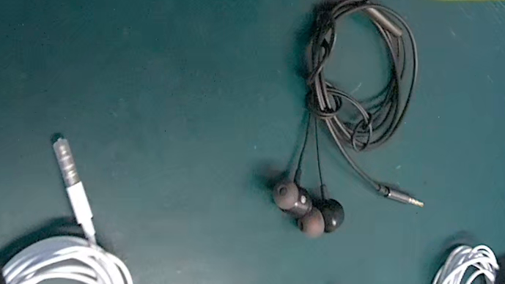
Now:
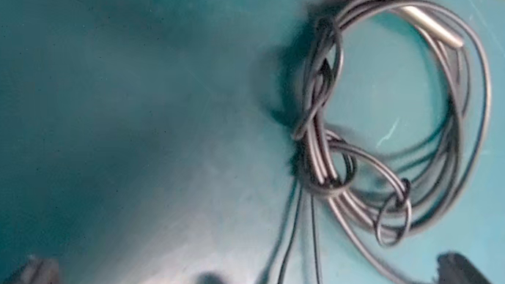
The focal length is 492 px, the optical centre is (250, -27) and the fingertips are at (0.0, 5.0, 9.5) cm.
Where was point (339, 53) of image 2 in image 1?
[333, 34]
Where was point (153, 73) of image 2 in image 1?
[231, 41]
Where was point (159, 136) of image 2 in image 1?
[234, 78]
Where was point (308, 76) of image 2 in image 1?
[315, 48]
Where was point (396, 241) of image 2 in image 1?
[363, 149]
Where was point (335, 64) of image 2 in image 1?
[330, 41]
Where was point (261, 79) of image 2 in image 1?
[287, 48]
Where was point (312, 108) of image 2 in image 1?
[318, 67]
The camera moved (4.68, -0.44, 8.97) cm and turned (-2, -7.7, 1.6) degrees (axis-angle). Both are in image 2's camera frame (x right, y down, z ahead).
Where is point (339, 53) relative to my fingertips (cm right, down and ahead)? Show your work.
Same point in image 1: (333, 34)
Lens distortion: small
Without the rotation = (333, 34) rotated by (2, 7.7, -1.6) degrees = (404, 15)
Parallax in x = 404 - 339 = 65 px
Pixels from centre = 404 - 250 = 154 px
Depth = (focal length * move right - pixels from centre * move ahead) / parallax = (492 * 4.68 - 154 * 8.97) / 65 = (2302.56 - 1381.38) / 65 = 921.18 / 65 = 14.2 cm
Right of the camera ≈ 2.6 cm
Down from the camera ≈ 2.1 cm
From the fingertips = (right, down, depth) - fingertips = (2.6, 2.1, 14.2) - (0.0, 5.0, 9.5) = (2.6, -2.9, 4.7) cm
Would the fingertips close on that exact spot? no
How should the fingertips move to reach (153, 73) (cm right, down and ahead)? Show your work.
Same point in image 1: (231, 41)
Lens distortion: small
Without the rotation = (231, 41) rotated by (2, 7.7, -1.6) degrees = (299, 23)
Parallax in x = 299 - 153 = 146 px
Pixels from centre = 299 - 250 = 49 px
Depth = (focal length * move right - pixels from centre * move ahead) / parallax = (492 * 4.68 - 49 * 8.97) / 146 = (2302.56 - 439.53) / 146 = 1863.03 / 146 = 12.8 cm
Right of the camera ≈ -2.5 cm
Down from the camera ≈ 2.4 cm
From the fingertips = (right, down, depth) - fingertips = (-2.5, 2.4, 12.8) - (0.0, 5.0, 9.5) = (-2.5, -2.6, 3.3) cm
Would the fingertips close on that exact spot? no
